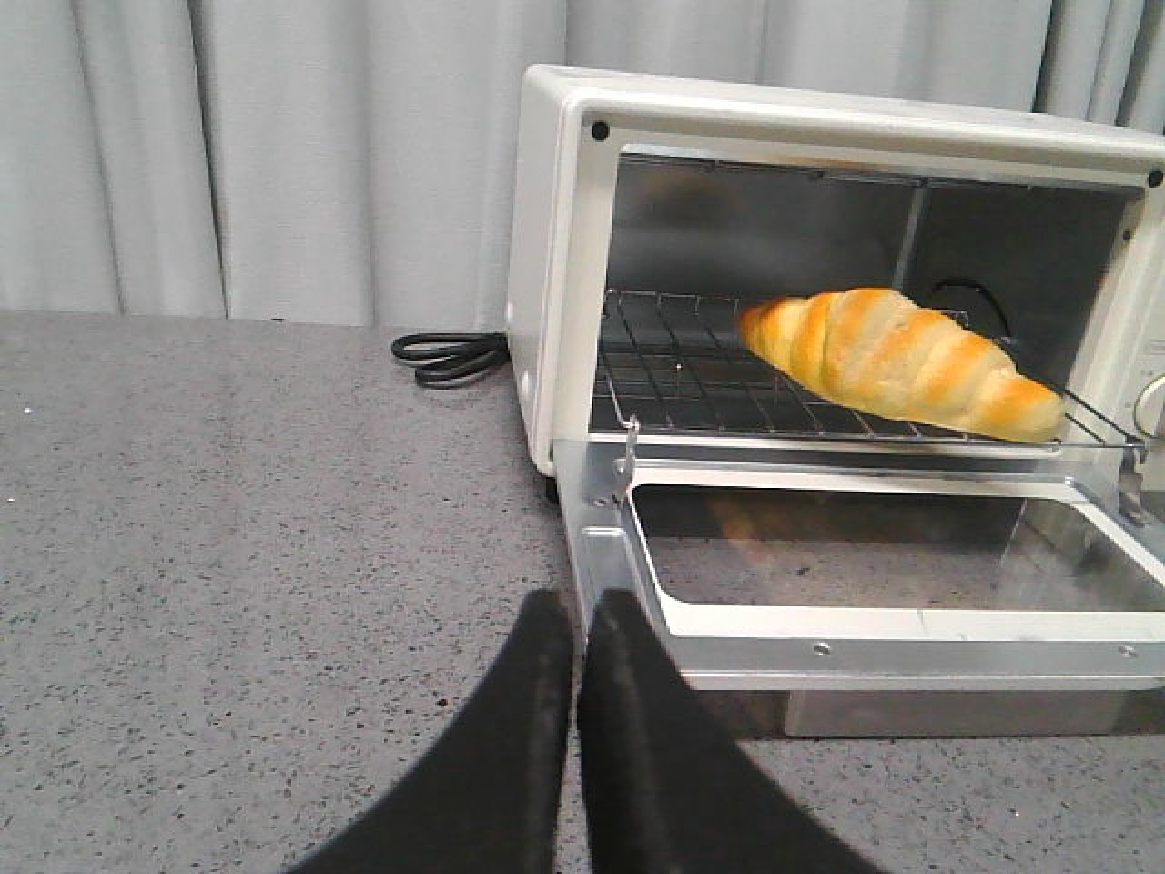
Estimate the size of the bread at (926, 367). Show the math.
Physical span ≈ 15.1 cm
Edge pixels: (749, 308), (1061, 412)
Span in the image = √((1061 − 749)² + (412 − 308)²) = 329 px
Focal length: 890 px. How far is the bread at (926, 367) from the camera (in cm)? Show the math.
Depth = focal length × physical span / span in the image = 890 × 15.1 / 329 = 40.8 cm
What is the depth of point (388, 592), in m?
0.38
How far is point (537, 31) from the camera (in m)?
0.63
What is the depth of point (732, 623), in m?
0.33
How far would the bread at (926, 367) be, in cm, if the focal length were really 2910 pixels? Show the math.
Depth = focal length × physical span / span in the image = 2910 × 15.1 / 329 = 133.6 cm
